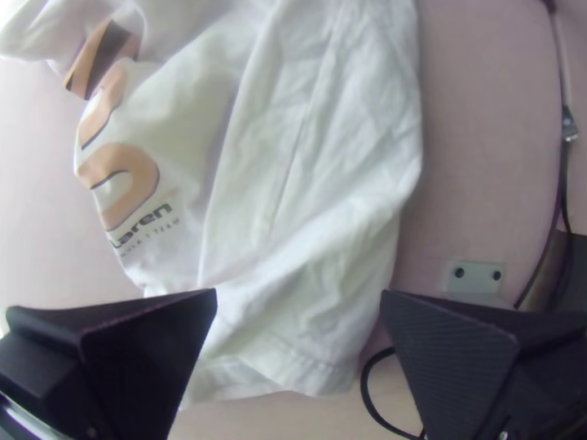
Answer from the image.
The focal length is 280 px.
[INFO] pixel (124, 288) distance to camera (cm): 20.9
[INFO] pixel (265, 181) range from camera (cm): 15.4
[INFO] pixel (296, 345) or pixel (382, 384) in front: pixel (296, 345)
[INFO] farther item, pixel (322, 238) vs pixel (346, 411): pixel (346, 411)
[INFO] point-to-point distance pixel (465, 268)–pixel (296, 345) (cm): 13.9
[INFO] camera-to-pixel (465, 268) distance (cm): 18.4
